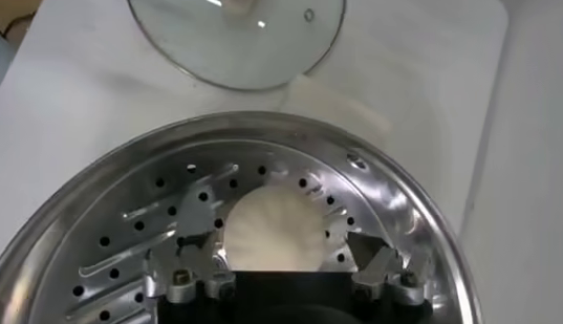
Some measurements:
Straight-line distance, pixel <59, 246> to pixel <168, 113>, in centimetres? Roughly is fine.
22cm
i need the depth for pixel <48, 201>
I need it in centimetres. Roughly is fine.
17cm
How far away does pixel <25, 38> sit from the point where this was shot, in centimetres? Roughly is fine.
37cm
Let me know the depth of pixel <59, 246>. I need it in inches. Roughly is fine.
8in
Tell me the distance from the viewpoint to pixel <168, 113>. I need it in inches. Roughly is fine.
16in
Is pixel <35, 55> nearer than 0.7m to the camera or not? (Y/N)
Y
